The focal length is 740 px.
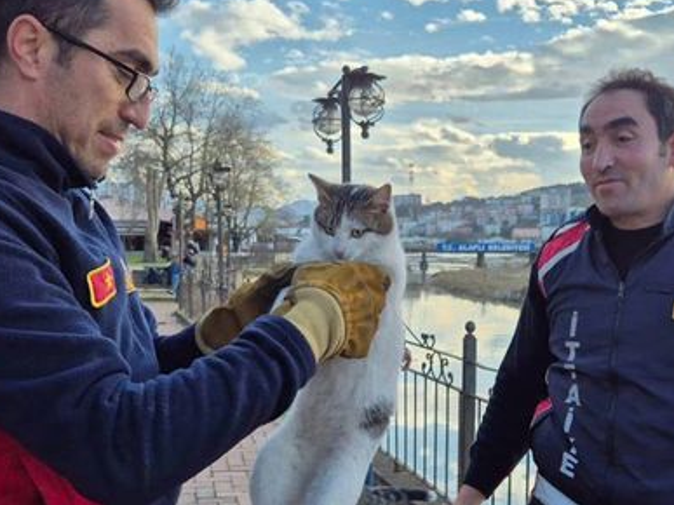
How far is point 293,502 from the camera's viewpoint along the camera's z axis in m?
2.29

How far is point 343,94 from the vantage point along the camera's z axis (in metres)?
5.68

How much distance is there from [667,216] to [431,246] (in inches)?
155

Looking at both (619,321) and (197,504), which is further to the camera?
(197,504)

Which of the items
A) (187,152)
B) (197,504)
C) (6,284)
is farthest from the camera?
(187,152)

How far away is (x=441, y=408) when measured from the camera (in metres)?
9.83

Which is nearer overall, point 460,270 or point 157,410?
point 157,410

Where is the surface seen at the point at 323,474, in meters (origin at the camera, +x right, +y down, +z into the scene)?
(-0.04, 0.68, 2.24)

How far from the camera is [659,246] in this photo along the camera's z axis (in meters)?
1.95

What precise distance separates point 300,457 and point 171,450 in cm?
126

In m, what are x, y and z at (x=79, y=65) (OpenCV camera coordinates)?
(-0.44, -0.32, 1.31)

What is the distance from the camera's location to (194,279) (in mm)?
20945

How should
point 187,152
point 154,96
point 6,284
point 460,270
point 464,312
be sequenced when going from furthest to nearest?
point 187,152 > point 460,270 > point 464,312 > point 154,96 > point 6,284

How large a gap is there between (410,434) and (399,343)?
5875mm

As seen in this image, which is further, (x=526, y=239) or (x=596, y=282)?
(x=526, y=239)

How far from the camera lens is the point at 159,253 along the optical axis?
5187cm

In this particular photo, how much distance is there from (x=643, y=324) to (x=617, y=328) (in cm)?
7

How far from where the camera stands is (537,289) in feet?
7.71

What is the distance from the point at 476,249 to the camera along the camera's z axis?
10.7 meters

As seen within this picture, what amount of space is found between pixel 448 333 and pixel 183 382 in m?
11.0

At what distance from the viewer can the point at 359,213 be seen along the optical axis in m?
2.61

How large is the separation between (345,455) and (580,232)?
39.3 inches

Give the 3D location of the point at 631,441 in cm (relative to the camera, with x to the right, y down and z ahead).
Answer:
(77, 49, 186)
